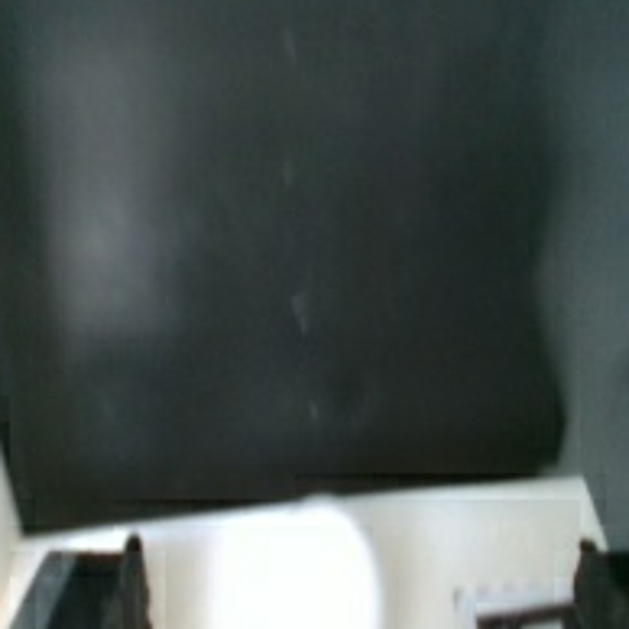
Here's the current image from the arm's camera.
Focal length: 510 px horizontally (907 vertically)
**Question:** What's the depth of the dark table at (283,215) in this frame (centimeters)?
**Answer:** Roughly 8.2 cm.

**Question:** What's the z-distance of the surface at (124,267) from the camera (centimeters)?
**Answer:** 8.4 cm, roughly.

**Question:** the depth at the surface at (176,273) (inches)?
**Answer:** 3.3 in.

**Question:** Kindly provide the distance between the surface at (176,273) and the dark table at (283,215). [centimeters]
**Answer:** 1.9 cm or so.

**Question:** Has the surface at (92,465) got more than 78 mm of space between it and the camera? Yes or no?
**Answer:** Yes.

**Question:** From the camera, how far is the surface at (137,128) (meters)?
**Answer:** Depth: 0.076 m.

